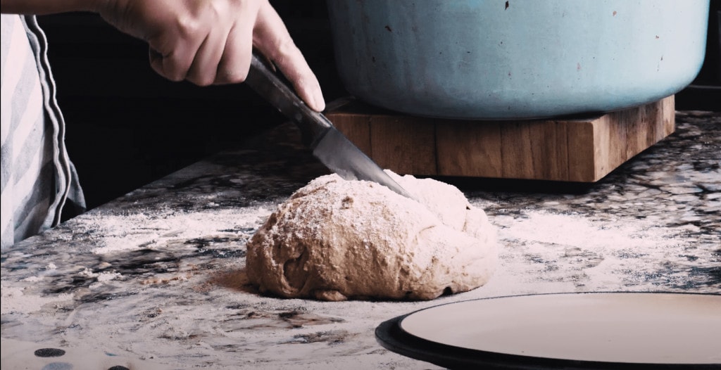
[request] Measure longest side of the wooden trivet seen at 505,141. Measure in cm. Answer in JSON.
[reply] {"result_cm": 32.5}
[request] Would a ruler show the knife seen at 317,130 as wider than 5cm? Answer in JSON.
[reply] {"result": false}
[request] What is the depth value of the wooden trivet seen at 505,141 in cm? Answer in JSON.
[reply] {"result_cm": 128.2}
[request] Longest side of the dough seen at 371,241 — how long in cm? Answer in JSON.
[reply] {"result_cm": 18.1}
